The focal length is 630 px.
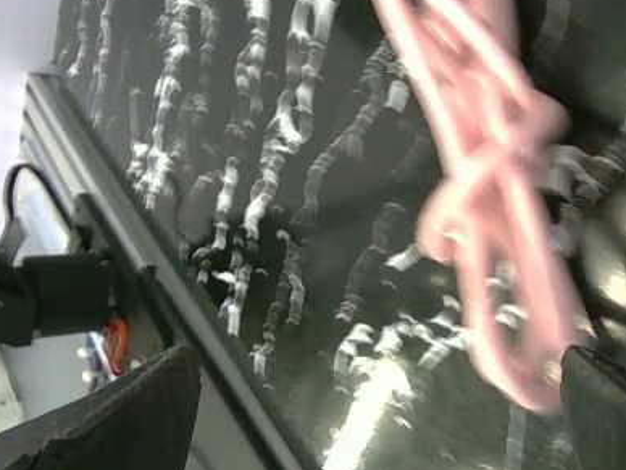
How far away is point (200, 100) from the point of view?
1.352 ft

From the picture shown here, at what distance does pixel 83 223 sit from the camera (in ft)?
1.86

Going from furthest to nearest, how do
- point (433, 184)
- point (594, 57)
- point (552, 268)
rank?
point (433, 184) > point (594, 57) > point (552, 268)

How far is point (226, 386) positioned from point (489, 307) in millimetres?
261

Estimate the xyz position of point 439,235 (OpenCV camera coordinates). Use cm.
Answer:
(3.9, 0.0, 19.2)

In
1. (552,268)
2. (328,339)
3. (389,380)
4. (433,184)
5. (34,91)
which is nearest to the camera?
(552,268)

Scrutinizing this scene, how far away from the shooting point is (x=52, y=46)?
0.71 metres

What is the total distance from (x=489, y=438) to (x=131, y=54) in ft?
1.29

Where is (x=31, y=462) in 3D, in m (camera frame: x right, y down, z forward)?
(-0.037, 0.030, 0.085)

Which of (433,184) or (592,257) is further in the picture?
(433,184)

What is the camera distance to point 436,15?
209mm

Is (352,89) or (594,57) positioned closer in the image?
(594,57)

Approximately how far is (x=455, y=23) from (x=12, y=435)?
161 mm

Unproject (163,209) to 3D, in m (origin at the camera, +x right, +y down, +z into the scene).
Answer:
(-0.103, -0.017, 0.460)

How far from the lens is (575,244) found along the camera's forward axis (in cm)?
20.4

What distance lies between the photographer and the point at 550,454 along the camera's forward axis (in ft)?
0.69

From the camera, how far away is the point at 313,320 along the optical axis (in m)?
0.32

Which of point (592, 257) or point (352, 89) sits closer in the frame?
point (592, 257)

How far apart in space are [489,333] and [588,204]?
0.202 ft

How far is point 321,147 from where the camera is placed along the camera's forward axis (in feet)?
1.03

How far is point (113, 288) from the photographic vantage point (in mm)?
501

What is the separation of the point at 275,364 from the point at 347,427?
0.07 metres

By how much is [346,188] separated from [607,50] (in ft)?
0.44
